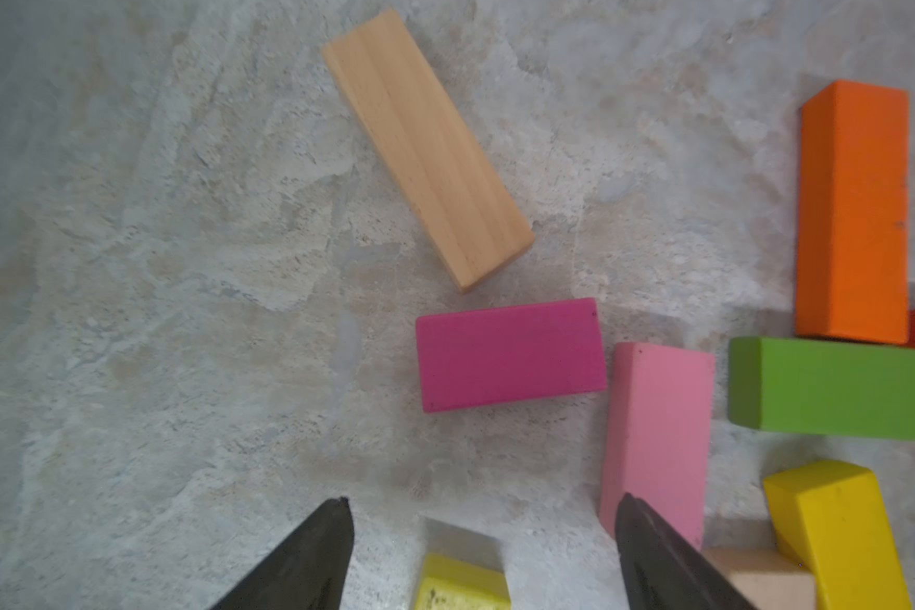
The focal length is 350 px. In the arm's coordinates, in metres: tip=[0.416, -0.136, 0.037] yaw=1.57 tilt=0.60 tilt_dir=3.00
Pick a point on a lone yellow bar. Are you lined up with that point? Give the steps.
Lone yellow bar: pixel (460, 580)
Going straight down, the gripper lands at: (480, 483)
Error right in the picture ≈ -0.007 m
Error up in the picture ≈ -0.023 m
Picture right, in the arm's axes = (cos(yaw), sin(yaw)) = (cos(1.57), sin(1.57)) = (0.001, 1.000)
Picture up, in the arm's axes = (-sin(yaw), cos(yaw)) = (-1.000, 0.001)
Move = error right × picture right + error up × picture up = -0.007 × (0.001, 1.000) + (-0.023) × (-1.000, 0.001) = (0.023, -0.007) m
Target = tip + move = (0.416, -0.136) + (0.023, -0.007) = (0.439, -0.143) m
Distance to move = √(0.023² + (-0.007)²) = 0.024 m
Lined up (within 0.02 m)? 0.024 ≥ 0.02, so no
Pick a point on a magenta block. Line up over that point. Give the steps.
Magenta block: pixel (511, 355)
Going straight down, the gripper lands at: (480, 483)
Error right in the picture ≈ 0.008 m
Error up in the picture ≈ 0.040 m
Picture right, in the arm's axes = (cos(yaw), sin(yaw)) = (cos(1.57), sin(1.57)) = (0.001, 1.000)
Picture up, in the arm's axes = (-sin(yaw), cos(yaw)) = (-1.000, 0.001)
Move = error right × picture right + error up × picture up = 0.008 × (0.001, 1.000) + 0.040 × (-1.000, 0.001) = (-0.040, 0.008) m
Target = tip + move = (0.416, -0.136) + (-0.040, 0.008) = (0.376, -0.128) m
Distance to move = √((-0.040)² + 0.008²) = 0.041 m
Lined up to begin with (within 0.02 m)? 0.041 ≥ 0.02, so no
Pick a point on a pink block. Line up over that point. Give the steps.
Pink block: pixel (656, 434)
Going straight down, the gripper lands at: (480, 483)
Error right in the picture ≈ 0.053 m
Error up in the picture ≈ 0.017 m
Picture right, in the arm's axes = (cos(yaw), sin(yaw)) = (cos(1.57), sin(1.57)) = (0.001, 1.000)
Picture up, in the arm's axes = (-sin(yaw), cos(yaw)) = (-1.000, 0.001)
Move = error right × picture right + error up × picture up = 0.053 × (0.001, 1.000) + 0.017 × (-1.000, 0.001) = (-0.017, 0.053) m
Target = tip + move = (0.416, -0.136) + (-0.017, 0.053) = (0.399, -0.083) m
Distance to move = √((-0.017)² + 0.053²) = 0.056 m
Lined up to begin with (within 0.02 m)? 0.056 ≥ 0.02, so no
